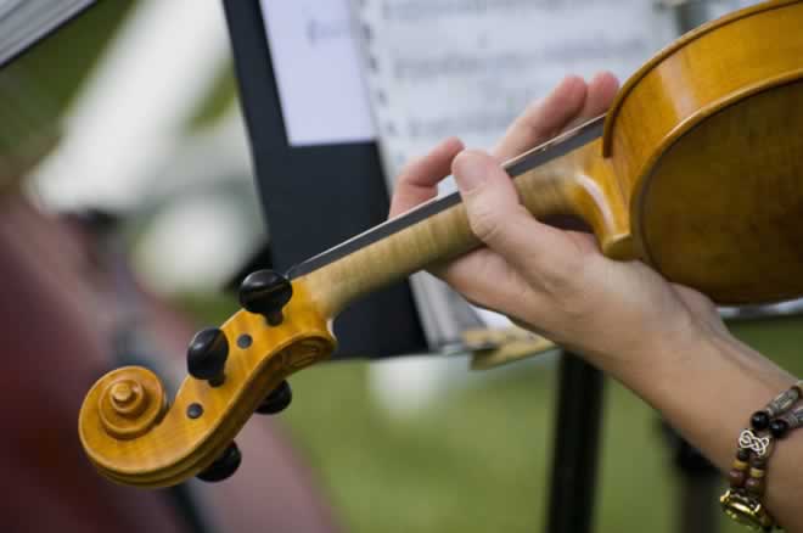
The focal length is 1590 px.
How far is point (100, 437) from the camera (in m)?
0.590
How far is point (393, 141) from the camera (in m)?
0.730
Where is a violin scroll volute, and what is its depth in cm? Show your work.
Position in the image: (201, 403)
Edge pixels: (94, 464), (327, 323)
Span in the image = √((327 − 94)² + (464 − 323)²) = 272 px
True span ≈ 10.3 cm
Depth = focal length × true span ÷ span in the image = 1590 × 10.3 ÷ 272 = 60.2 cm
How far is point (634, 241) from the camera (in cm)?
58.7
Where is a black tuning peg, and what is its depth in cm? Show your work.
Position in the image: (208, 355)
Edge pixels: (209, 383), (211, 327)
Span in the image = √((211 − 209)² + (383 − 327)²) = 56 px
True span ≈ 2.0 cm
Depth = focal length × true span ÷ span in the image = 1590 × 2.0 ÷ 56 = 56.8 cm
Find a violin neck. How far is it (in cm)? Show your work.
Position in the image: (451, 229)
Edge pixels: (305, 285), (605, 168)
Span in the image = √((605 − 305)² + (285 − 168)²) = 322 px
True span ≈ 12.4 cm
Depth = focal length × true span ÷ span in the image = 1590 × 12.4 ÷ 322 = 61.2 cm
